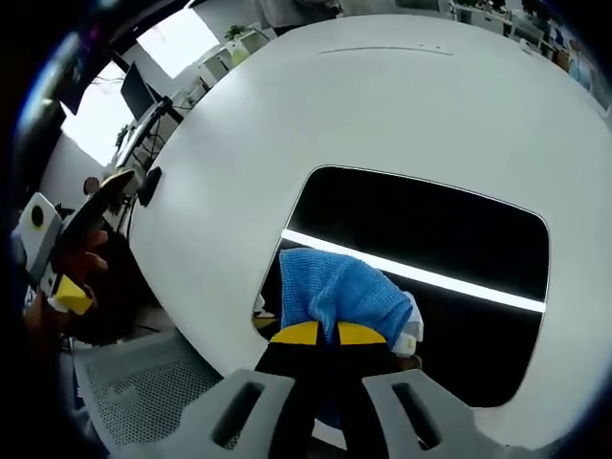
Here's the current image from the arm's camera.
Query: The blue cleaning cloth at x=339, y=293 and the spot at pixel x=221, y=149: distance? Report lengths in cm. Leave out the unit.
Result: 28.6
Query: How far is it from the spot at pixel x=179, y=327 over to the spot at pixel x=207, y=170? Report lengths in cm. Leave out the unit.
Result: 22.8
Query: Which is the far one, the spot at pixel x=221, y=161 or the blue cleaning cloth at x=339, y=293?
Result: spot at pixel x=221, y=161
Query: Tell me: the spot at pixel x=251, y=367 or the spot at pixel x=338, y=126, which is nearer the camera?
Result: spot at pixel x=251, y=367
